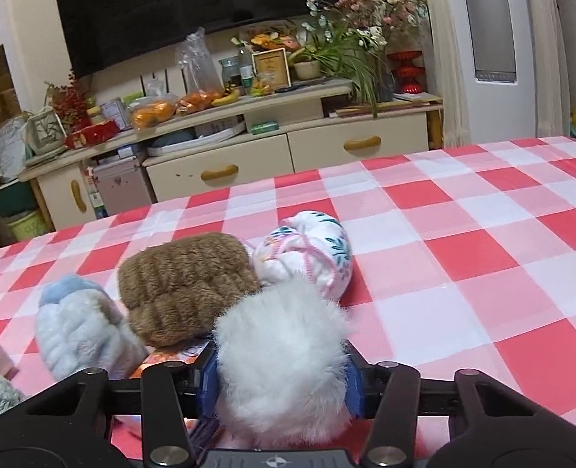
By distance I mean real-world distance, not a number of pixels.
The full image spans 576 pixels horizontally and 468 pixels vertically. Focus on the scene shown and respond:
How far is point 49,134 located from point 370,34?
4.141 ft

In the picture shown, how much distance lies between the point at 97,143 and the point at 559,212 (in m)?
1.301

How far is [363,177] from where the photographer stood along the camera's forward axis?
1.300 feet

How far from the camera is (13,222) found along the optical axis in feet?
4.173

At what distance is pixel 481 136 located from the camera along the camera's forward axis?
116.1cm

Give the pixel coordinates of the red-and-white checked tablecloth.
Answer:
(475,251)

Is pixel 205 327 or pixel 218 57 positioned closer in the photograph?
pixel 205 327

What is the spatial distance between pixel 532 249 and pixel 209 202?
1.061ft

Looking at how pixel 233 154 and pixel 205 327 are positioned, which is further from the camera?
pixel 233 154

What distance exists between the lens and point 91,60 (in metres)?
1.225

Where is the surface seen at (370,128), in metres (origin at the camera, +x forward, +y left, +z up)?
(1.225, -0.279, 0.359)

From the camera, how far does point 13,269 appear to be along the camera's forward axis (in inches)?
14.48

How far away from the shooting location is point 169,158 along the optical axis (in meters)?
1.204

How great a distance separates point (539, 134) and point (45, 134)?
1850mm

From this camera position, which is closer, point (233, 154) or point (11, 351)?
point (11, 351)

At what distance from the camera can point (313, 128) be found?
3.976 ft

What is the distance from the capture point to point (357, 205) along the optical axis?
339mm

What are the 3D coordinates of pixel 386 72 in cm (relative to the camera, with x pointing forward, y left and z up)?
(127.6, -36.5, 60.2)
